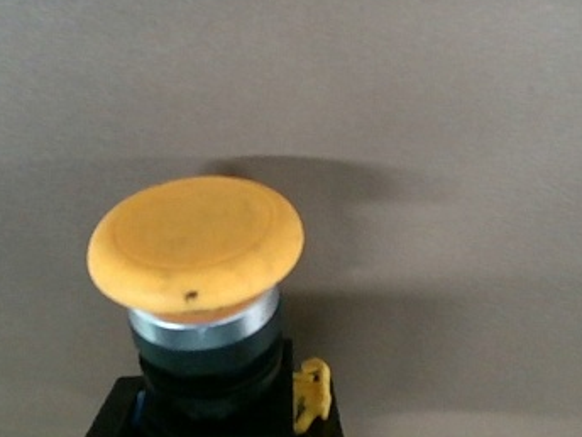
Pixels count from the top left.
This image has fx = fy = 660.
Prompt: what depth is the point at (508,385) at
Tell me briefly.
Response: Maybe 0.169 metres.

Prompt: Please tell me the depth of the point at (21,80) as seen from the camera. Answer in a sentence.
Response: I'd say 0.142 metres.

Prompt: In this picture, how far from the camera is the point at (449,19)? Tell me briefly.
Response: Maybe 0.126 metres.

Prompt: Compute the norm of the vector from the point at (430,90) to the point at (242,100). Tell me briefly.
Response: Somewhere around 0.039 metres.

